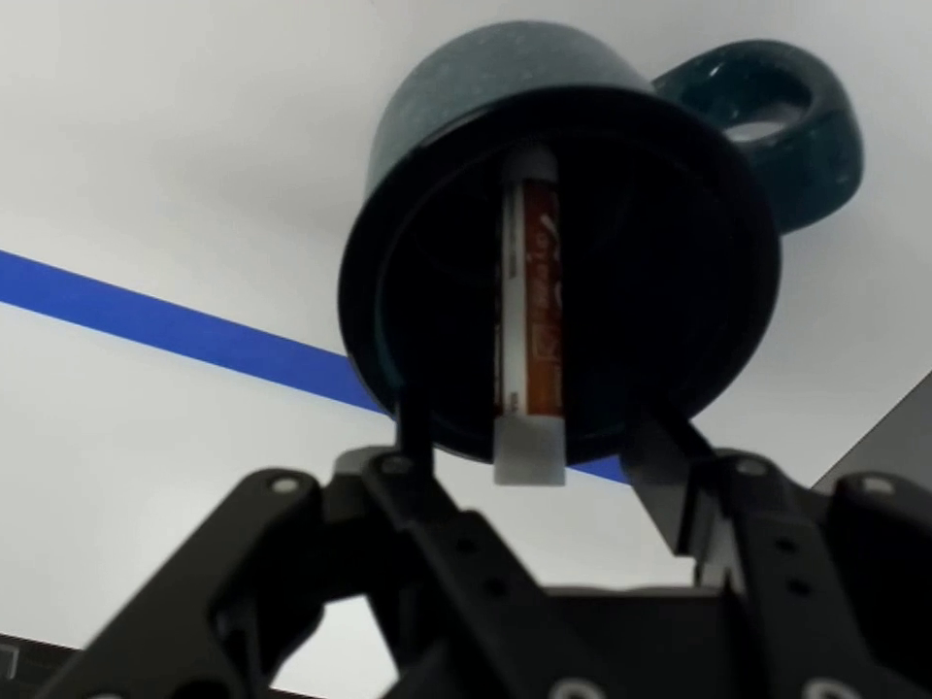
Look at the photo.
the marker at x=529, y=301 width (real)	1.6 centimeters
